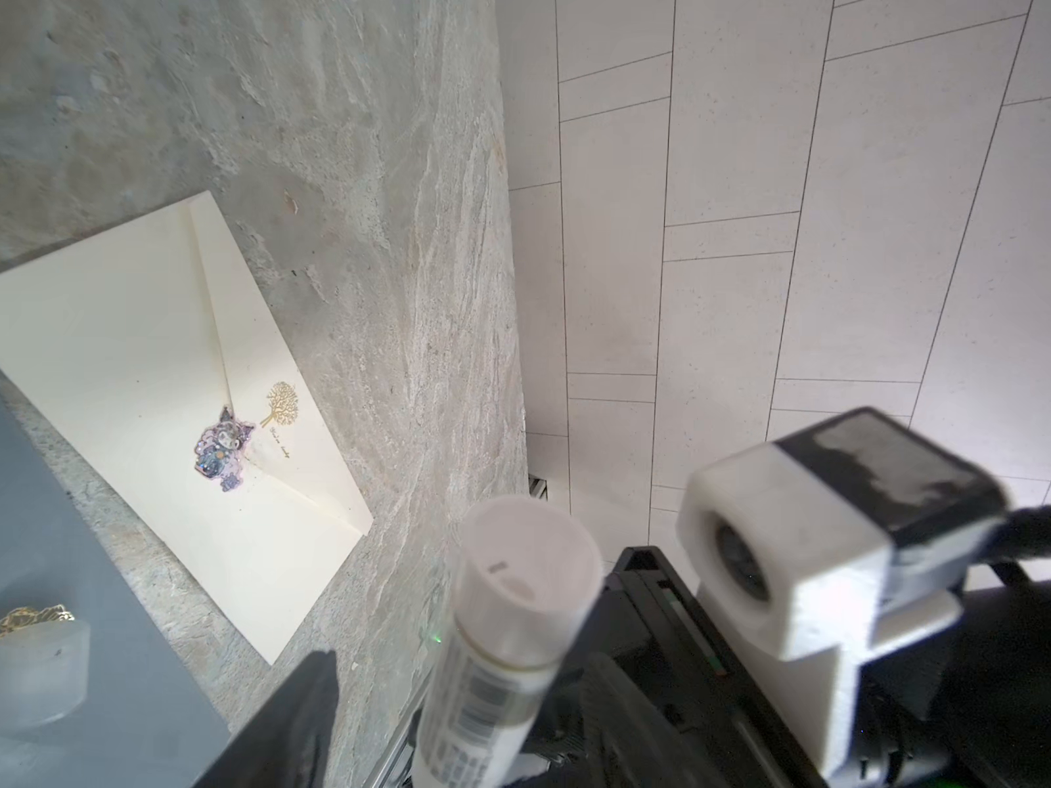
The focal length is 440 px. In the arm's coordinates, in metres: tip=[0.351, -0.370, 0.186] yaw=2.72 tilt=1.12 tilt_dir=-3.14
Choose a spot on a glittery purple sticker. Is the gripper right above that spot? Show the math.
Glittery purple sticker: at (224, 447)
Going straight down, the gripper lands at: (65, 541)
Error right in the picture: about 0.066 m
Error up in the picture: about 0.026 m
Picture right, in the arm's axes = (cos(yaw), sin(yaw)) = (cos(2.72), sin(2.72)) = (-0.912, 0.409)
Picture up, in the arm's axes = (-sin(yaw), cos(yaw)) = (-0.409, -0.912)
Move = error right * picture right + error up * picture up = 0.066 * (-0.912, 0.409) + 0.026 * (-0.409, -0.912) = (-0.071, 0.003) m
Target = tip + move = (0.351, -0.370) + (-0.071, 0.003) = (0.280, -0.367) m
Length of the move = sqrt((-0.071)^2 + 0.003^2) = 0.071 m
Lined up (within 0.02 m)? 0.071 >= 0.02, so no
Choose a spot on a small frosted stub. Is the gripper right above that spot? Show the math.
Small frosted stub: at (37, 668)
Going straight down, the gripper lands at: (65, 541)
Error right in the picture: about -0.017 m
Error up in the picture: about -0.035 m
Picture right, in the arm's axes = (cos(yaw), sin(yaw)) = (cos(2.72), sin(2.72)) = (-0.912, 0.409)
Picture up, in the arm's axes = (-sin(yaw), cos(yaw)) = (-0.409, -0.912)
Move = error right * picture right + error up * picture up = -0.017 * (-0.912, 0.409) + (-0.035) * (-0.409, -0.912) = (0.030, 0.025) m
Target = tip + move = (0.351, -0.370) + (0.030, 0.025) = (0.381, -0.345) m
Length of the move = sqrt(0.030^2 + 0.025^2) = 0.039 m
Lined up (within 0.02 m)? 0.039 >= 0.02, so no
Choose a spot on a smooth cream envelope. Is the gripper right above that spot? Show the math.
Smooth cream envelope: at (126, 327)
Going straight down, the gripper lands at: (65, 541)
Error right in the picture: about 0.024 m
Error up in the picture: about 0.079 m
Picture right, in the arm's axes = (cos(yaw), sin(yaw)) = (cos(2.72), sin(2.72)) = (-0.912, 0.409)
Picture up, in the arm's axes = (-sin(yaw), cos(yaw)) = (-0.409, -0.912)
Move = error right * picture right + error up * picture up = 0.024 * (-0.912, 0.409) + 0.079 * (-0.409, -0.912) = (-0.054, -0.062) m
Target = tip + move = (0.351, -0.370) + (-0.054, -0.062) = (0.297, -0.432) m
Length of the move = sqrt((-0.054)^2 + (-0.062)^2) = 0.082 m
Lined up (within 0.02 m)? 0.082 >= 0.02, so no
